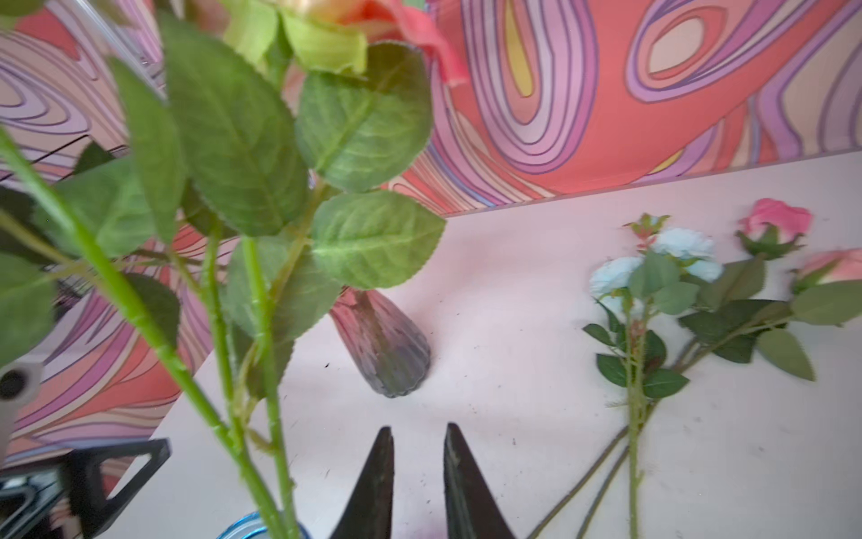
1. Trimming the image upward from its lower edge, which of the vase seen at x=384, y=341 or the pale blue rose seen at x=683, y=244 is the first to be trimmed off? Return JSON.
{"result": "the vase"}
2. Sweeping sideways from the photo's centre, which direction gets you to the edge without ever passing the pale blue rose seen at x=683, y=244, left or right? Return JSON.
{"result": "left"}
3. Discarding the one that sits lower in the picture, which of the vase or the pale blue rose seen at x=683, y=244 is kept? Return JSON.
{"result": "the pale blue rose"}
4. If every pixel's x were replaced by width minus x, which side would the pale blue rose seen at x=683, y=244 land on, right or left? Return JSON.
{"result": "left"}
